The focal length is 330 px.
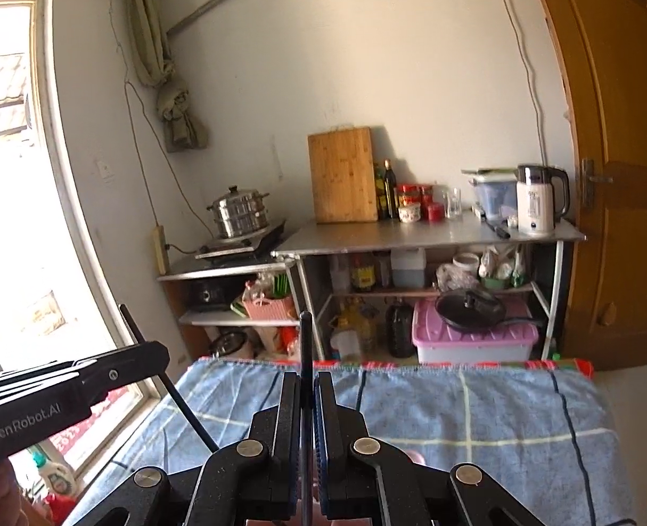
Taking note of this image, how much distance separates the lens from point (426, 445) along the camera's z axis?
37.2 cm

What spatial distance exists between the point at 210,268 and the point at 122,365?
4.270 ft

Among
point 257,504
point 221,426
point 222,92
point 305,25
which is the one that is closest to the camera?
point 257,504

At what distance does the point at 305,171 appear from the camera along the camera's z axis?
160.3cm

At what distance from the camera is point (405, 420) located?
16.70 inches

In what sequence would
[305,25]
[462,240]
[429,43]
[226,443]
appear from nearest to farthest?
[226,443] < [462,240] < [429,43] < [305,25]

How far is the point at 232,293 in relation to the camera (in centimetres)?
153.6

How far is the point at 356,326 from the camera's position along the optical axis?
5.221 feet

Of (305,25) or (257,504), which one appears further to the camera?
(305,25)

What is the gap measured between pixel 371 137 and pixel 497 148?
0.592 metres

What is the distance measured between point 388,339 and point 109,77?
194.2 cm

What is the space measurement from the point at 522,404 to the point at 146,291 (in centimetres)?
152.6

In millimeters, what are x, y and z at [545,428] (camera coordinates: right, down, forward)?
(315, 216, 336)

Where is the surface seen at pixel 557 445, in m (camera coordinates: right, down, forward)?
(0.320, 0.227, 0.301)

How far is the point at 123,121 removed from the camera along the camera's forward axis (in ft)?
4.115

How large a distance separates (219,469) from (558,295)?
51.67 inches

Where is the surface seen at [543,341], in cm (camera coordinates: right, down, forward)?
(92.2, 29.3, 111.3)

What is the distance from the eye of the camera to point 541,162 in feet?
4.069

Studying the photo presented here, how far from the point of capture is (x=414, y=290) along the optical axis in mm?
1478

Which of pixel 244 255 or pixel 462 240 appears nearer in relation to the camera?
pixel 462 240

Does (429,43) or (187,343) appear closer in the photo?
(429,43)

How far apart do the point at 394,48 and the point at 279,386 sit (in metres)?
1.477

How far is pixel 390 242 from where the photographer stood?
1.182 meters
